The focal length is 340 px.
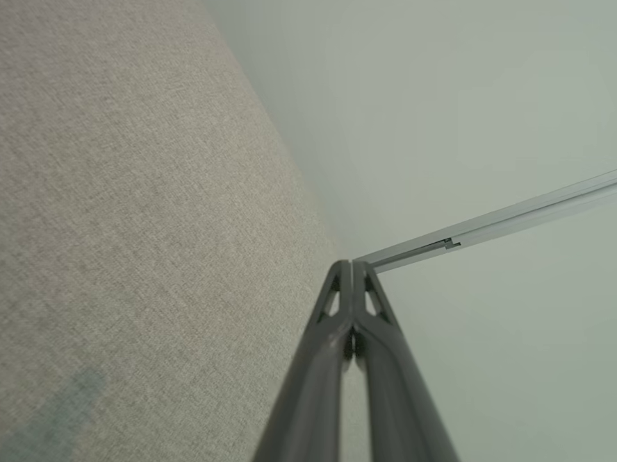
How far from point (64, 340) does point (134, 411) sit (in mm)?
43

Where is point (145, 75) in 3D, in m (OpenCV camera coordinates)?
(-0.106, -0.102, 0.234)

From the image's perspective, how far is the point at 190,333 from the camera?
19.7cm

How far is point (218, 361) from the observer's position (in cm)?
20.6

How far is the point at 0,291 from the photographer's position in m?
0.137

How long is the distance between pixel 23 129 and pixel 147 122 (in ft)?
0.233

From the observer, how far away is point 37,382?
13.7cm

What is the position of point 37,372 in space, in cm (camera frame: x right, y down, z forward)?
(-10.0, 5.3, 13.8)

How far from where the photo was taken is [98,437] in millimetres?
147

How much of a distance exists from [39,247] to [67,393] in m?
0.059

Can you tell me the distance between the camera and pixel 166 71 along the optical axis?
0.831 ft

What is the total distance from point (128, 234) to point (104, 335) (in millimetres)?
51

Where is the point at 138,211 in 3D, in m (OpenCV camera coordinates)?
(-0.090, -0.010, 0.196)

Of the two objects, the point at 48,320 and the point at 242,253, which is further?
the point at 242,253

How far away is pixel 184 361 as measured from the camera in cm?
18.8

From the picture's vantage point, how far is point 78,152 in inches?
7.05

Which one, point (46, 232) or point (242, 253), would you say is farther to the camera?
point (242, 253)

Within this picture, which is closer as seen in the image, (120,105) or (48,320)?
(48,320)

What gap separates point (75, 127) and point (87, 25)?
0.074 m

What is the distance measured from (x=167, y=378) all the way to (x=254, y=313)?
0.076m

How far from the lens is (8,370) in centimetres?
13.2
